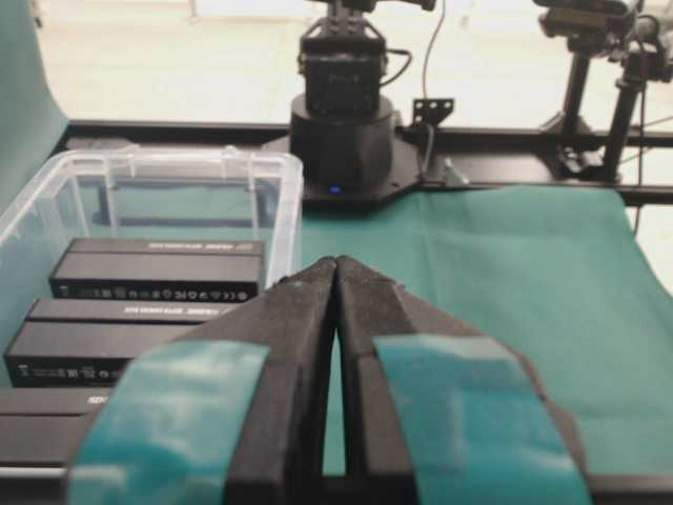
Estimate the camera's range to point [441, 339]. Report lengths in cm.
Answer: 10.5
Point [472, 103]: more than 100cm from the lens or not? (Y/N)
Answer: Y
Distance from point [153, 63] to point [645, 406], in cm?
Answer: 224.2
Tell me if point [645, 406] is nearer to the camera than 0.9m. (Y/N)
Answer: Y
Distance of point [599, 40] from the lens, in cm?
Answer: 55.7
